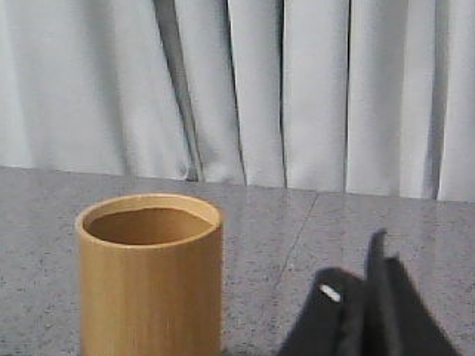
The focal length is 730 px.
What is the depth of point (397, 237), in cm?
73.3
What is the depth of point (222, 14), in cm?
82.2
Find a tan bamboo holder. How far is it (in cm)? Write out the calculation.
Pixel: (150, 302)
Edge pixels: (80, 325), (219, 325)
Span in the image = 219 - 80 = 139 px
True span ≈ 7.6 cm
Depth = focal length · true span / span in the image = 730 · 7.6 / 139 = 39.9 cm
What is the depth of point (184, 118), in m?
0.855
